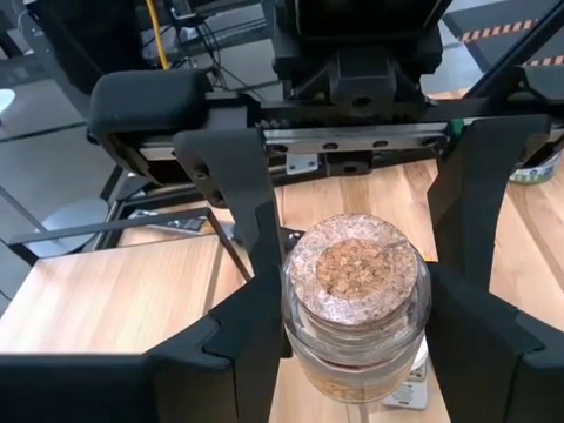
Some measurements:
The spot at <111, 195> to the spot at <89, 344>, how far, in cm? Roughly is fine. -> 199 cm.
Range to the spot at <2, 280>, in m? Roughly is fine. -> 1.88 m.
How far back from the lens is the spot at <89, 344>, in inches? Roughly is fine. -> 12 in.
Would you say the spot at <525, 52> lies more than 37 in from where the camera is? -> No.
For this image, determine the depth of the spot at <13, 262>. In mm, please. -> 1952 mm.
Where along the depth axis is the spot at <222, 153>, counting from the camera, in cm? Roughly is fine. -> 13 cm.
